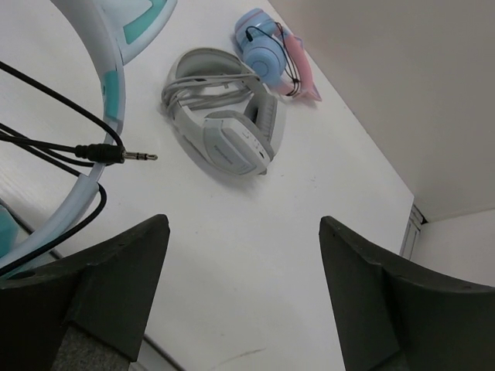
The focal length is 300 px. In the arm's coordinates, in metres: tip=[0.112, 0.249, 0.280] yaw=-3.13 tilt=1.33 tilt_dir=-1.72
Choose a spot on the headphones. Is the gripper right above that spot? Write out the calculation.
Headphones: pixel (240, 143)
Going straight down, the gripper lands at: (126, 275)
Error right in the image ≈ 0.105 m
Error up in the image ≈ 0.176 m
Image right, in the arm's axes = (cos(yaw), sin(yaw)) = (cos(-3.13), sin(-3.13)) = (-1.000, -0.012)
Image up, in the arm's axes = (-sin(yaw), cos(yaw)) = (0.012, -1.000)
Move = error right × image right + error up × image up = 0.105 × (-1.000, -0.012) + 0.176 × (0.012, -1.000) = (-0.103, -0.177) m
Target = tip + move = (0.112, 0.249) + (-0.103, -0.177) = (0.009, 0.072) m
Distance to move = √((-0.103)² + (-0.177)²) = 0.205 m
Lined up (within 0.02 m)? 0.205 ≥ 0.02, so no
